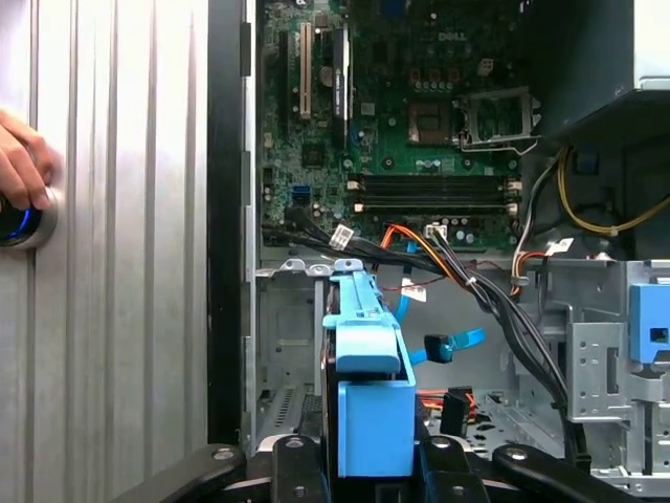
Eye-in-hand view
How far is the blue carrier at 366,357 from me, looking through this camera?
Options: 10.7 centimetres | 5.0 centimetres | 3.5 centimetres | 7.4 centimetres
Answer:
10.7 centimetres
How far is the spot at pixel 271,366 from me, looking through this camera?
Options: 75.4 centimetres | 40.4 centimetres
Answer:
40.4 centimetres
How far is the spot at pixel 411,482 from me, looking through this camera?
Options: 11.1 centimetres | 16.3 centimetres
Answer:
11.1 centimetres
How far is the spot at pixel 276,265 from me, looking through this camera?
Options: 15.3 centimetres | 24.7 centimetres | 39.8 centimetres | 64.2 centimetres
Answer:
39.8 centimetres
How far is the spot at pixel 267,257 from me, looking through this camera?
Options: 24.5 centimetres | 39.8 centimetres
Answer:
39.8 centimetres
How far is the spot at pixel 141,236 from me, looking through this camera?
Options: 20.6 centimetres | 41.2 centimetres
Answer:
41.2 centimetres
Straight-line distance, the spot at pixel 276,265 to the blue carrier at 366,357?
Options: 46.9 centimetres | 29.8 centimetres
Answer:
29.8 centimetres
